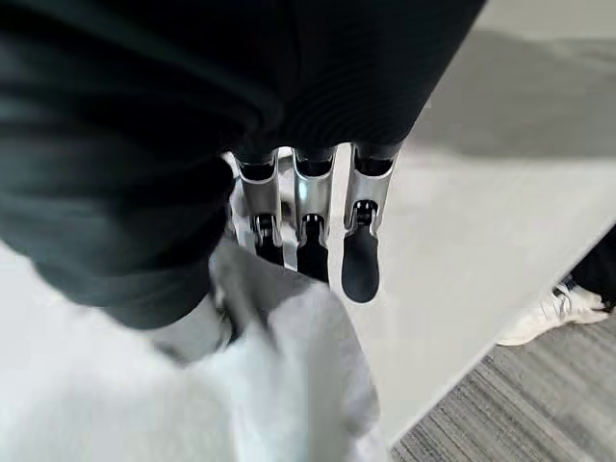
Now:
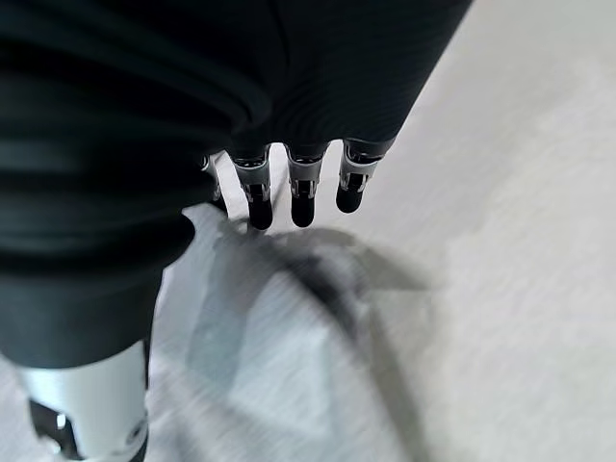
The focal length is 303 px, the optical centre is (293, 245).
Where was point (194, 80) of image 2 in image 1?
on the gripper
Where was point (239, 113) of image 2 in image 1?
on the gripper
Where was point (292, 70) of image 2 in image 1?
on the gripper
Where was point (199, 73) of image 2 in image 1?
on the gripper
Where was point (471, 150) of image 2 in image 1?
hidden
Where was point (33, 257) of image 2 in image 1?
on the gripper
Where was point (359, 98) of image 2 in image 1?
on the gripper
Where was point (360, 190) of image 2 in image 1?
on the gripper
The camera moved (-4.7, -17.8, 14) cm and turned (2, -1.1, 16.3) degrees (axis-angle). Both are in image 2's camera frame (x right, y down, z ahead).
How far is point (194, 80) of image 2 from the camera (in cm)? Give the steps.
Match in image 1: it moves with the camera, so can't triangulate
Estimated depth ≈ 4.8 cm
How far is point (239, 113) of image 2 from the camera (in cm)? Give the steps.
Match in image 1: it moves with the camera, so can't triangulate
Estimated depth ≈ 6.0 cm
